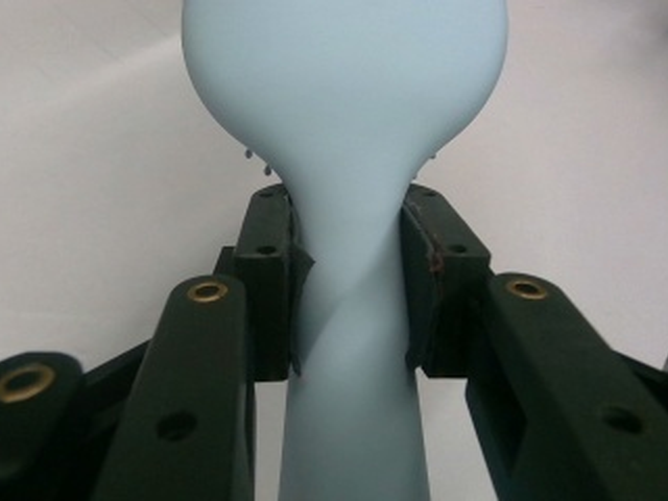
What is the distance between the camera and the spot at (19, 72)? Tell me briefly.
The z-distance from the camera to the spot at (19, 72) is 0.199 meters.
What is the distance between the camera and the spot at (32, 34)? Tell me briefly.
The z-distance from the camera to the spot at (32, 34) is 0.210 meters.
What is the distance between the camera and the spot at (422, 341)? Tell me briefly.
The z-distance from the camera to the spot at (422, 341) is 0.082 meters.
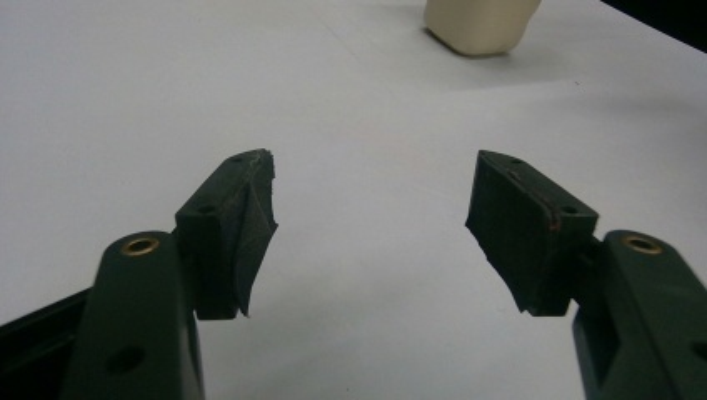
What is the distance between the camera and the spot at (319, 89)? Tell me briefly.
The z-distance from the camera to the spot at (319, 89) is 0.259 meters.
What is the distance between the camera and the spot at (516, 314)? Tell me briefly.
The z-distance from the camera to the spot at (516, 314) is 0.160 meters.
What is the distance between the camera and the spot at (554, 382)? Tell me briefly.
The z-distance from the camera to the spot at (554, 382) is 0.141 meters.
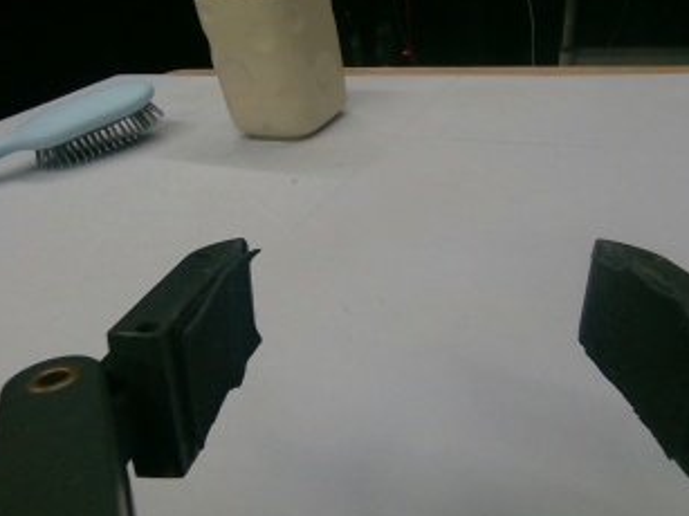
What is the distance between the camera and the spot at (407, 238)? Tell me briefly.
The z-distance from the camera to the spot at (407, 238) is 0.247 meters.
What is the distance between the camera and the spot at (452, 34)? Tell me briefly.
The z-distance from the camera to the spot at (452, 34) is 1.718 meters.
What is the distance between the camera and the spot at (508, 422)? Tell me briefly.
The z-distance from the camera to the spot at (508, 422) is 0.153 meters.
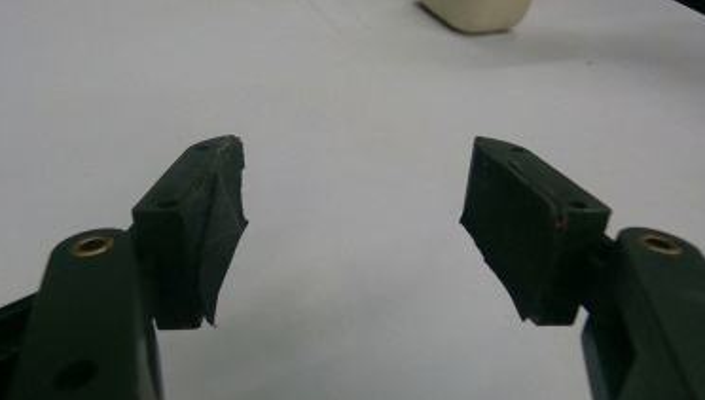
What is the distance between the camera and the spot at (450, 313)? Tell me briefly.
The z-distance from the camera to the spot at (450, 313) is 0.161 meters.
What is the distance between the camera and the spot at (597, 182)? Tell me briefly.
The z-distance from the camera to the spot at (597, 182) is 0.241 meters.
What is the distance between the camera and the spot at (537, 182)? Tell me briefly.
The z-distance from the camera to the spot at (537, 182) is 0.088 meters.
